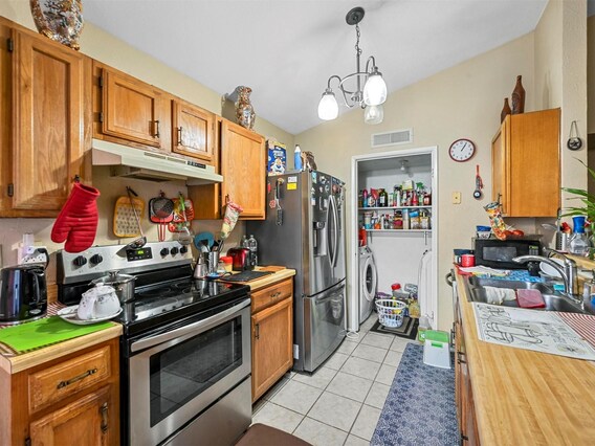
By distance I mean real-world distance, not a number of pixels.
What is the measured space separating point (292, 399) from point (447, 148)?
2680 millimetres

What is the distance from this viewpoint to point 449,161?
9.32 ft

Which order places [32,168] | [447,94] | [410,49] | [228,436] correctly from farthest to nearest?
[447,94] > [410,49] > [228,436] > [32,168]

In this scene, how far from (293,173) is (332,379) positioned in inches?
68.6

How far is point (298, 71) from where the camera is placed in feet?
7.91

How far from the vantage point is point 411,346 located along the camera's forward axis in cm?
291

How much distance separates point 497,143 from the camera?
246cm

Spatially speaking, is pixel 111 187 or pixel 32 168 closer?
pixel 32 168

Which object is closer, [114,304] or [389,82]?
[114,304]

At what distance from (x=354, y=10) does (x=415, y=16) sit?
49cm

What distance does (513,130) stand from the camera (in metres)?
2.07

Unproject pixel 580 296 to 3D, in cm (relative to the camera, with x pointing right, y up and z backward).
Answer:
(144, -37, -142)

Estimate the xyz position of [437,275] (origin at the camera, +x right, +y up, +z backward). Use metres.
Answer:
(1.44, -0.54, -2.90)

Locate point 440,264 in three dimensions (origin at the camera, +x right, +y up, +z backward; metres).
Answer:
(1.46, -0.42, -2.89)

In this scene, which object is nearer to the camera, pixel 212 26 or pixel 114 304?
pixel 114 304

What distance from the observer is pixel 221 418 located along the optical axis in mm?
1581

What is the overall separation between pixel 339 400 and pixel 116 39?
279cm

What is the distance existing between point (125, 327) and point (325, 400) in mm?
1546

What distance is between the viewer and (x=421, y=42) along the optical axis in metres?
2.33

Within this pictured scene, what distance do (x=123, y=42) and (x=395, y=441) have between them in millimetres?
2905

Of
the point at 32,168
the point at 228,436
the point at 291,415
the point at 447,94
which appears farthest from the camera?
the point at 447,94

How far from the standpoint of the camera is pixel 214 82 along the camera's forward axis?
2294 mm

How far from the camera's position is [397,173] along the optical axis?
12.9ft
